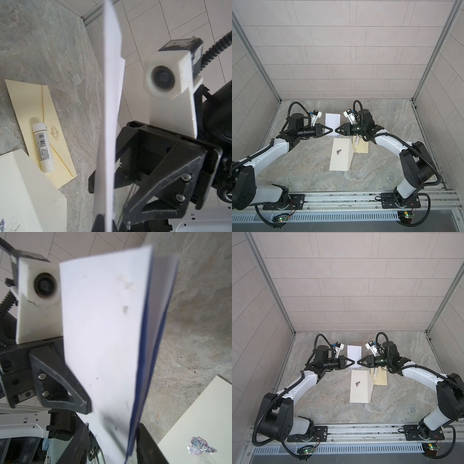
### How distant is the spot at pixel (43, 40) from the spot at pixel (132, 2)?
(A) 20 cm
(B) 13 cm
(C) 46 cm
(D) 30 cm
C

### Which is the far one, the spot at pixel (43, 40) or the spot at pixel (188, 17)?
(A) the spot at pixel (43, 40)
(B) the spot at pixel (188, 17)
B

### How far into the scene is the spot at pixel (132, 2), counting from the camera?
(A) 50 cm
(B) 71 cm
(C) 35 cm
B

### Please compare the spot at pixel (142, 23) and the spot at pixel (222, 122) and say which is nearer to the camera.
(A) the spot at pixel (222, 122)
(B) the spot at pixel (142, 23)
A

